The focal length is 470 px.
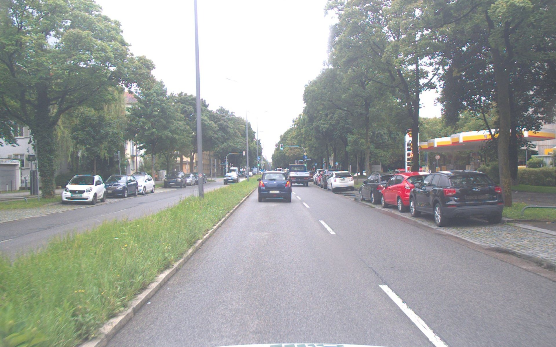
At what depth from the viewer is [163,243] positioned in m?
7.11

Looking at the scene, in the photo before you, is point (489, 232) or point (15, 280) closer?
point (15, 280)

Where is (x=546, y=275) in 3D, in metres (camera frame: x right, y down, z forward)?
(4.04, 1.54, 7.17)

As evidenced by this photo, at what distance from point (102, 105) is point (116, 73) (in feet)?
6.52

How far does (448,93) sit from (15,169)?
3739 cm

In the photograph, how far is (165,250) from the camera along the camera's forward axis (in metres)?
6.89

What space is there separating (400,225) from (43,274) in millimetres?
10932

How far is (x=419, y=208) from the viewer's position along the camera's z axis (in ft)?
51.1

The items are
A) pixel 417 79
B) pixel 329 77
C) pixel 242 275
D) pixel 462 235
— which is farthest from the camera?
pixel 329 77

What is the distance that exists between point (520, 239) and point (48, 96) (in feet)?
83.7

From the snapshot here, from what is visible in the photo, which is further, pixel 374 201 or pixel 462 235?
pixel 374 201

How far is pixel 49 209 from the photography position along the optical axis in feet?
71.9

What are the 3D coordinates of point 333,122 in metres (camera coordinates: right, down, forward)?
(4.78, -4.34, 44.23)

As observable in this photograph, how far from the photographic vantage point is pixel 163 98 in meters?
48.8

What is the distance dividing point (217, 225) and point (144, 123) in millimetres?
38024

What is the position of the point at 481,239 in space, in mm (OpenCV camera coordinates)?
(4671, 1536, 10973)

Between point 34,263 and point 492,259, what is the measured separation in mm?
7308

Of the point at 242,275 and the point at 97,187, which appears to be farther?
the point at 97,187

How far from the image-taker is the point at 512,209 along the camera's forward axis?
14552mm

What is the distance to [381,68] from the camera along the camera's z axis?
89.0ft

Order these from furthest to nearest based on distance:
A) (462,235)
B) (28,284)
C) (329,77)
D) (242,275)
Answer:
(329,77), (462,235), (242,275), (28,284)

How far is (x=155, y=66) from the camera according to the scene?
27886mm

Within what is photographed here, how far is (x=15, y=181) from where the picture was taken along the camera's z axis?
42.5m
